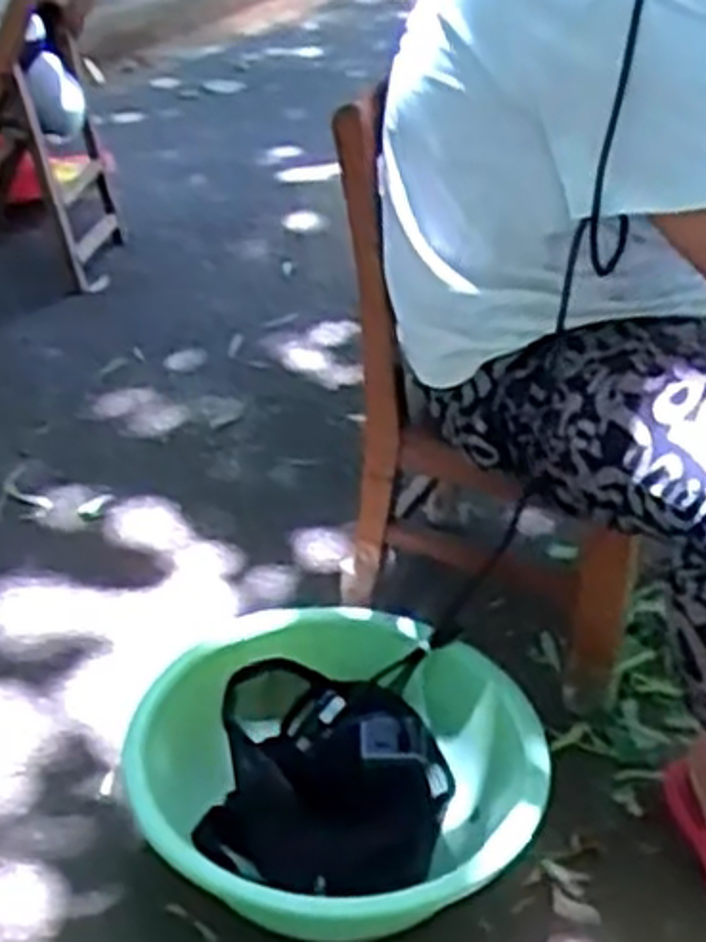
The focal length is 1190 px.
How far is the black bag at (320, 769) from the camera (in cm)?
104.8
